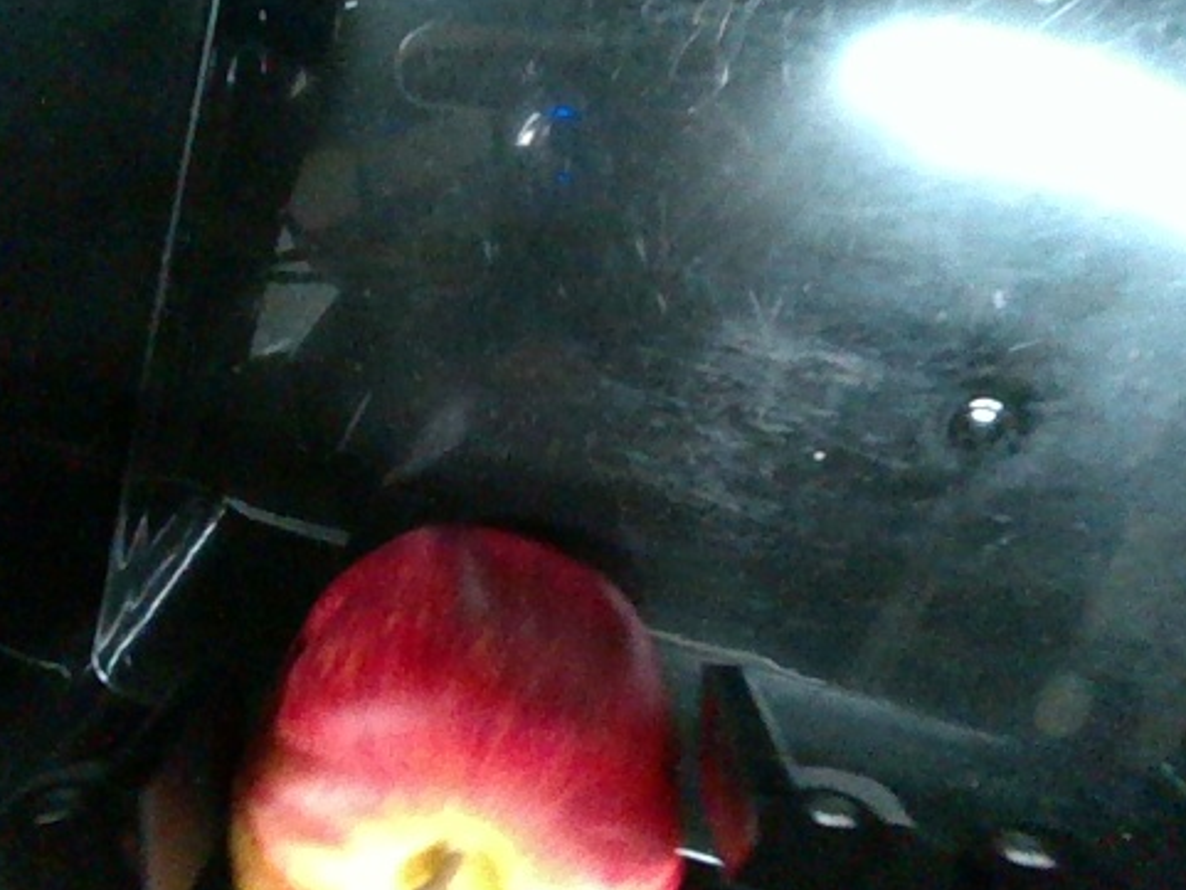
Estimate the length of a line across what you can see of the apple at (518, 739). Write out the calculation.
Real span ≈ 5.9 cm
Endpoints: (257, 739), (674, 739)
Span in pixels = 674 - 257 = 417 px
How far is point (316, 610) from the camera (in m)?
0.147
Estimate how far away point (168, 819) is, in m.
0.124
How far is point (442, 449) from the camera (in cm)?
17.9
